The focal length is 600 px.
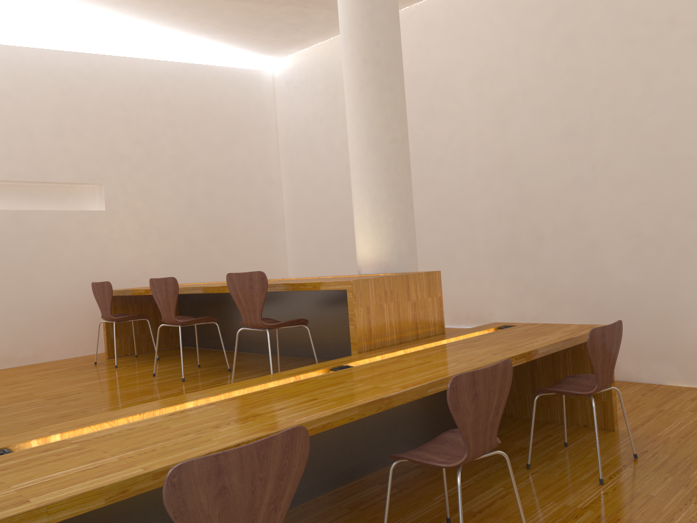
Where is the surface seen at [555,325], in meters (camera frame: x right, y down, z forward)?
(1.24, 0.38, 3.63)

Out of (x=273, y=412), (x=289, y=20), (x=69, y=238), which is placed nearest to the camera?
(x=273, y=412)

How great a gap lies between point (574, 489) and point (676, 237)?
96.8 inches

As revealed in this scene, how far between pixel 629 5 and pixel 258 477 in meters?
4.54

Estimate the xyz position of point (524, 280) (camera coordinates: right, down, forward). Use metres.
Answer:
(1.52, 0.16, 5.21)

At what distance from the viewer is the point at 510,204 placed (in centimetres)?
527

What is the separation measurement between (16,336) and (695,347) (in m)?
5.48

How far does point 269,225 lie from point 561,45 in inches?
152

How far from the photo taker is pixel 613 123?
4.61 metres

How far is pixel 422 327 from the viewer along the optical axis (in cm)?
350

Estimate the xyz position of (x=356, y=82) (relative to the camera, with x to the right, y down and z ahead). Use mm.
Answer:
(53, -1219, 4103)

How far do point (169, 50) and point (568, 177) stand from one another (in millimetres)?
4452

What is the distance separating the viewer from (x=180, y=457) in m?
1.57

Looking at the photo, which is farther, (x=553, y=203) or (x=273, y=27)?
(x=273, y=27)

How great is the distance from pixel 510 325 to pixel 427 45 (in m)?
3.20

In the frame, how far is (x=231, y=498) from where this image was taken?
4.32 ft

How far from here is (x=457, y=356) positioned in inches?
110

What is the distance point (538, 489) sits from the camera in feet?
8.84

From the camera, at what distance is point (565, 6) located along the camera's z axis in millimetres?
4823

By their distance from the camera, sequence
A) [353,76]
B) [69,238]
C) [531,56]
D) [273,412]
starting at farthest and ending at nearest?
[69,238]
[531,56]
[353,76]
[273,412]

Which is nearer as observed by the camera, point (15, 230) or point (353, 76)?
point (353, 76)

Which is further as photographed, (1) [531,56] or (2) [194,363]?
(1) [531,56]

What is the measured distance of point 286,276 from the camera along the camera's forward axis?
7470mm
